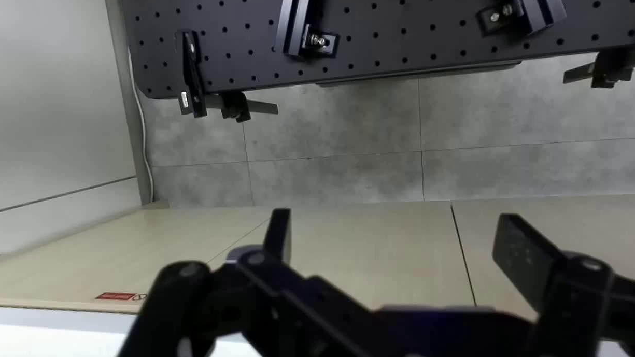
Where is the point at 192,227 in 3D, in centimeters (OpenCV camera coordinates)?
(-34.6, 13.6, 105.6)

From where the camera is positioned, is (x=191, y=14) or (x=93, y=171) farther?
(x=93, y=171)

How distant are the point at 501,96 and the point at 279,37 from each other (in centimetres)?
89.7

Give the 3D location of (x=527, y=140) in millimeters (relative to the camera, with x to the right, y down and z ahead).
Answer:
(623, -114, 1118)

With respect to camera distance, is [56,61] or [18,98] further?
[56,61]

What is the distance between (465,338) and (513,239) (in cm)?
7.2

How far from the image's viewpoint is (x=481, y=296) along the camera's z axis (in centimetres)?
51.8

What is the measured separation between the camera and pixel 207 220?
1.123 m

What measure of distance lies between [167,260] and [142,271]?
0.194 feet

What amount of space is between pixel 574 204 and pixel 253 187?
3.201ft

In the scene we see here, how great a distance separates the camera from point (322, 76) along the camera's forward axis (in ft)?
1.489

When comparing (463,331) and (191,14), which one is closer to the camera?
(463,331)

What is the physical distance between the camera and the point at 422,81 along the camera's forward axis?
116.7cm

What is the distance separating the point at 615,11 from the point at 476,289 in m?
0.369

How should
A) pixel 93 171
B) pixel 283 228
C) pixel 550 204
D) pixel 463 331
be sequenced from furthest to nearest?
pixel 93 171 > pixel 550 204 > pixel 283 228 > pixel 463 331

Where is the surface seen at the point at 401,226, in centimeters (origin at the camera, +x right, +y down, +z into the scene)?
(19.5, 11.1, 87.2)

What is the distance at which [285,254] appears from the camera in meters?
0.134

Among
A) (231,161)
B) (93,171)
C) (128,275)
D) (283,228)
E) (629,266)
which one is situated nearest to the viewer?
(283,228)

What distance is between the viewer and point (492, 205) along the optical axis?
964 mm

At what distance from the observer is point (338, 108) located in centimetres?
125.1

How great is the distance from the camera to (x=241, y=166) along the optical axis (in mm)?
1384

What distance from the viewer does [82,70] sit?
1176 mm

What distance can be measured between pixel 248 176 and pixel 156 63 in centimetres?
88.7
